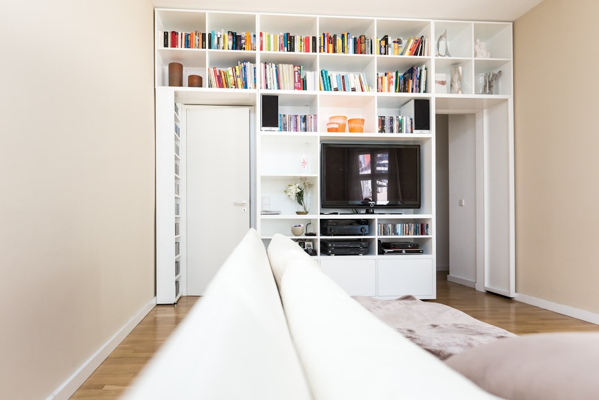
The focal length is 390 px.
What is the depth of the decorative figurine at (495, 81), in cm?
448.0
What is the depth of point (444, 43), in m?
4.42
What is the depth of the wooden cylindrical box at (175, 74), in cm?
417.6
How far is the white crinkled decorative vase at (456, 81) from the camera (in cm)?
441.0
